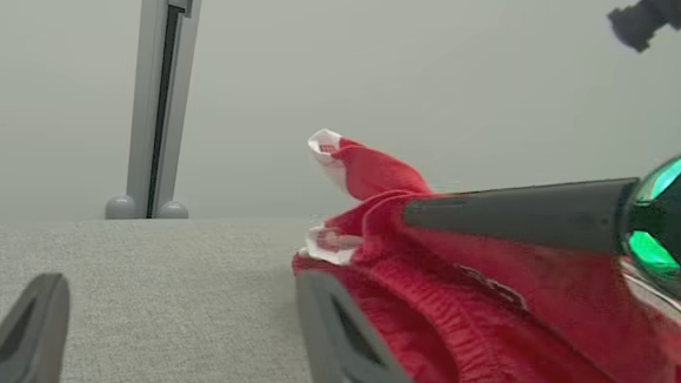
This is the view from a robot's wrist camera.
Input: Estimate depth: the point at <69, 51>. Round it.
Output: 62 centimetres.
Input: Camera-to-point at <508, 236> range? Round it.
Output: 25 centimetres.
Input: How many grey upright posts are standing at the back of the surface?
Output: There is one grey upright post.
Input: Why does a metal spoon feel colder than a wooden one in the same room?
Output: Metal conducts heat away from your hand faster than wood does, so it feels colder even at the same temperature.
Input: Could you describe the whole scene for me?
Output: A bunched-up piece of red fabric with white edges lies on a grey textured surface, and a dark robotic arm with a glowing green section reaches in from the right to touch it. Grey gripper fingers show along the bottom edge. Behind them are a plain pale wall and a grey metal post.
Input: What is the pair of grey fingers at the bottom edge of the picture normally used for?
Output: They are normally used for gripping and picking things up.
